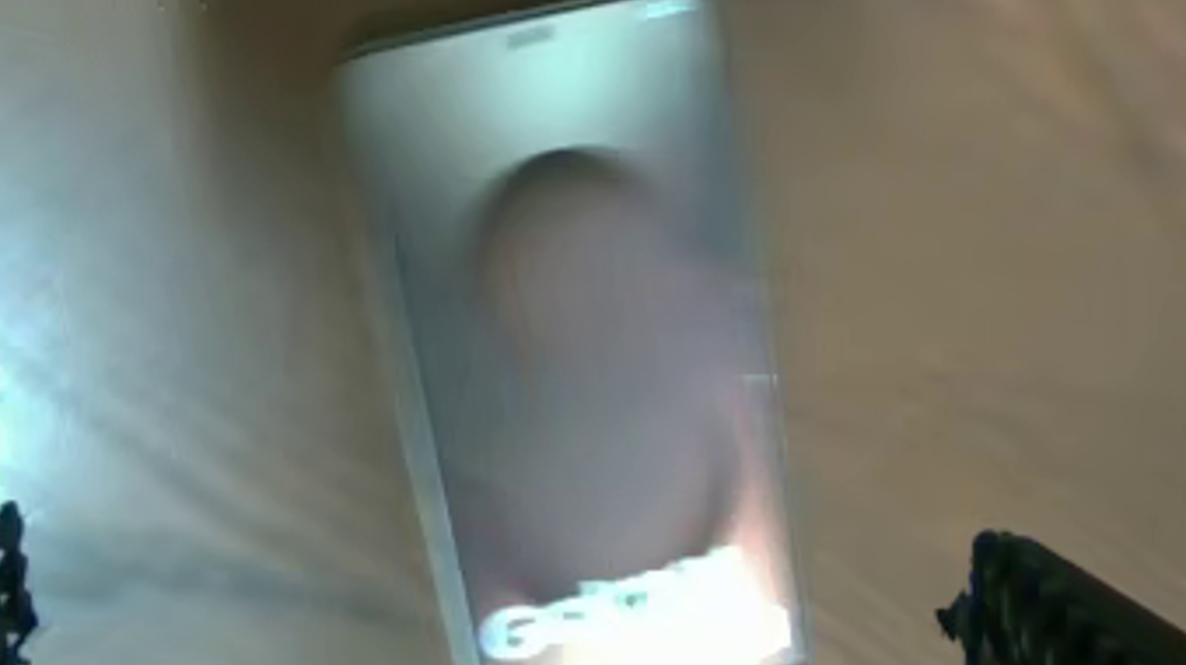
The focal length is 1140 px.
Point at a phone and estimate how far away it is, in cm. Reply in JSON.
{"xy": [544, 110], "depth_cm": 22.9}
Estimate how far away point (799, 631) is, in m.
0.264
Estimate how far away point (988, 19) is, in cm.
27.0
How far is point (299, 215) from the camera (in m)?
0.228
